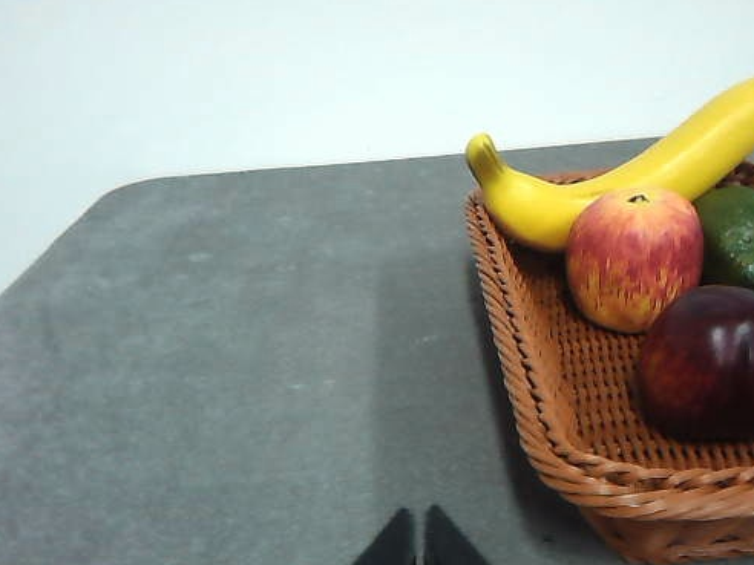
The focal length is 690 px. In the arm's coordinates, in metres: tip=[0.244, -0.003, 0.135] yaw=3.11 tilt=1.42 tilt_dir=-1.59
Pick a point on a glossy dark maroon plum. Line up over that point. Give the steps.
Glossy dark maroon plum: pixel (719, 362)
Spot straight below the gripper: below the image
Gap right in the image ≈ 0.107 m
Gap up in the image ≈ 0.135 m
Image right, in the arm's axes = (cos(yaw), sin(yaw)) = (cos(3.11), sin(3.11)) = (-1.000, 0.032)
Image up, in the arm's axes = (-sin(yaw), cos(yaw)) = (-0.032, -1.000)
Move = gap right × image right + gap up × image up = 0.107 × (-1.000, 0.032) + 0.135 × (-0.032, -1.000) = (-0.111, -0.132) m
Goal = tip + move = (0.244, -0.003) + (-0.111, -0.132) = (0.133, -0.135) m
Length of the move = √((-0.111)² + (-0.132)²) = 0.172 m
Lined up before the move (within 0.02 m)? 0.172 ≥ 0.02, so no
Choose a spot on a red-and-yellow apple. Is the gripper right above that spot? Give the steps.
Red-and-yellow apple: pixel (632, 256)
Spot straight below the gripper: below the image
Gap right in the image ≈ 0.098 m
Gap up in the image ≈ 0.228 m
Image right, in the arm's axes = (cos(yaw), sin(yaw)) = (cos(3.11), sin(3.11)) = (-1.000, 0.032)
Image up, in the arm's axes = (-sin(yaw), cos(yaw)) = (-0.032, -1.000)
Move = gap right × image right + gap up × image up = 0.098 × (-1.000, 0.032) + 0.228 × (-0.032, -1.000) = (-0.105, -0.225) m
Goal = tip + move = (0.244, -0.003) + (-0.105, -0.225) = (0.139, -0.228) m
Length of the move = √((-0.105)² + (-0.225)²) = 0.248 m
Lined up (within 0.02 m)? 0.248 ≥ 0.02, so no
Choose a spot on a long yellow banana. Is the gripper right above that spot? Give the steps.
Long yellow banana: pixel (639, 160)
Spot straight below the gripper: below the image
Gap right in the image ≈ 0.124 m
Gap up in the image ≈ 0.318 m
Image right, in the arm's axes = (cos(yaw), sin(yaw)) = (cos(3.11), sin(3.11)) = (-1.000, 0.032)
Image up, in the arm's axes = (-sin(yaw), cos(yaw)) = (-0.032, -1.000)
Move = gap right × image right + gap up × image up = 0.124 × (-1.000, 0.032) + 0.318 × (-0.032, -1.000) = (-0.134, -0.314) m
Goal = tip + move = (0.244, -0.003) + (-0.134, -0.314) = (0.110, -0.317) m
Length of the move = √((-0.134)² + (-0.314)²) = 0.341 m
Lined up (within 0.02 m)? 0.341 ≥ 0.02, so no
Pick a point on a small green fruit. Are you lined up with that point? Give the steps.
Small green fruit: pixel (747, 236)
Spot straight below the gripper: below the image
Gap right in the image ≈ 0.163 m
Gap up in the image ≈ 0.252 m
Image right, in the arm's axes = (cos(yaw), sin(yaw)) = (cos(3.11), sin(3.11)) = (-1.000, 0.032)
Image up, in the arm's axes = (-sin(yaw), cos(yaw)) = (-0.032, -1.000)
Move = gap right × image right + gap up × image up = 0.163 × (-1.000, 0.032) + 0.252 × (-0.032, -1.000) = (-0.171, -0.247) m
Goal = tip + move = (0.244, -0.003) + (-0.171, -0.247) = (0.073, -0.250) m
Length of the move = √((-0.171)² + (-0.247)²) = 0.300 m
Lined up (within 0.02 m)? 0.300 ≥ 0.02, so no
